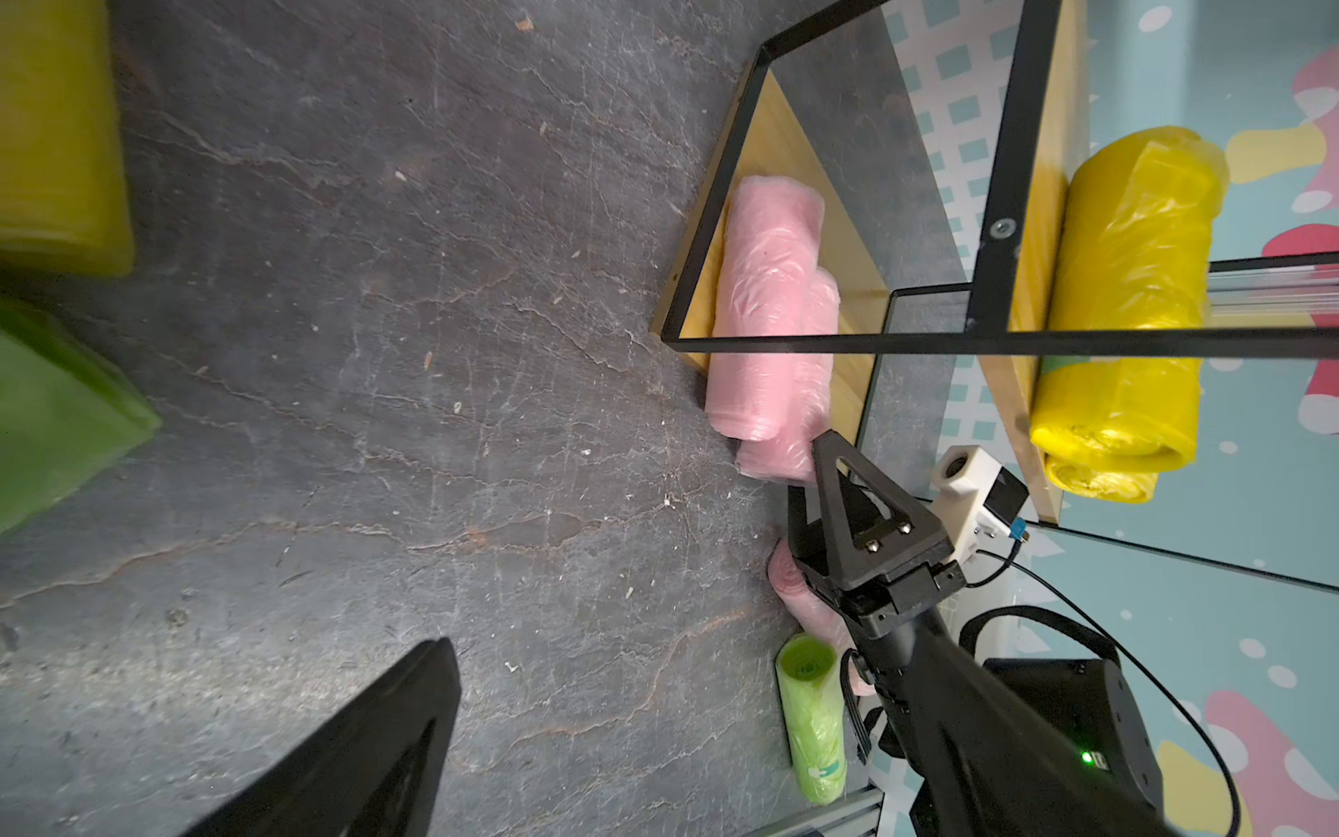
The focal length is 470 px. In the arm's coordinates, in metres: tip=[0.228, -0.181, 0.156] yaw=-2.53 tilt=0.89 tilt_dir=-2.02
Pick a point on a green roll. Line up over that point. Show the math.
Green roll: pixel (806, 660)
Where the gripper would land: (421, 516)
Offset right in the picture: about 0.297 m
Offset up in the picture: about -0.185 m
Picture right, in the arm's axes = (cos(yaw), sin(yaw)) = (cos(-2.53), sin(-2.53)) = (-0.819, -0.574)
Picture up, in the arm's axes = (-sin(yaw), cos(yaw)) = (0.574, -0.819)
Move = offset right * picture right + offset up * picture up = 0.297 * (-0.819, -0.574) + (-0.185) * (0.574, -0.819) = (-0.349, -0.019) m
Target = tip + move = (0.228, -0.181) + (-0.349, -0.019) = (-0.121, -0.200) m
Distance to move = sqrt((-0.349)^2 + (-0.019)^2) = 0.350 m
Lined up before the move (within 0.02 m)? 0.350 >= 0.02, so no
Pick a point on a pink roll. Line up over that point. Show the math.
Pink roll: pixel (774, 224)
Where the gripper would land: (421, 516)
Offset right in the picture: about 0.164 m
Offset up in the picture: about 0.129 m
Picture right, in the arm's axes = (cos(yaw), sin(yaw)) = (cos(-2.53), sin(-2.53)) = (-0.819, -0.574)
Picture up, in the arm's axes = (-sin(yaw), cos(yaw)) = (0.574, -0.819)
Move = offset right * picture right + offset up * picture up = 0.164 * (-0.819, -0.574) + 0.129 * (0.574, -0.819) = (-0.060, -0.200) m
Target = tip + move = (0.228, -0.181) + (-0.060, -0.200) = (0.168, -0.381) m
Distance to move = sqrt((-0.060)^2 + (-0.200)^2) = 0.209 m
Lined up before the move (within 0.02 m)? 0.209 >= 0.02, so no
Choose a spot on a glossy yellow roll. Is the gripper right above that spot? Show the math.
Glossy yellow roll: pixel (1113, 486)
Where the gripper would land: (421, 516)
Offset right in the picture: about 0.238 m
Offset up in the picture: about 0.002 m
Picture right, in the arm's axes = (cos(yaw), sin(yaw)) = (cos(-2.53), sin(-2.53)) = (-0.819, -0.574)
Picture up, in the arm's axes = (-sin(yaw), cos(yaw)) = (0.574, -0.819)
Move = offset right * picture right + offset up * picture up = 0.238 * (-0.819, -0.574) + 0.002 * (0.574, -0.819) = (-0.194, -0.138) m
Target = tip + move = (0.228, -0.181) + (-0.194, -0.138) = (0.034, -0.319) m
Distance to move = sqrt((-0.194)^2 + (-0.138)^2) = 0.238 m
Lined up (within 0.02 m)? 0.238 >= 0.02, so no
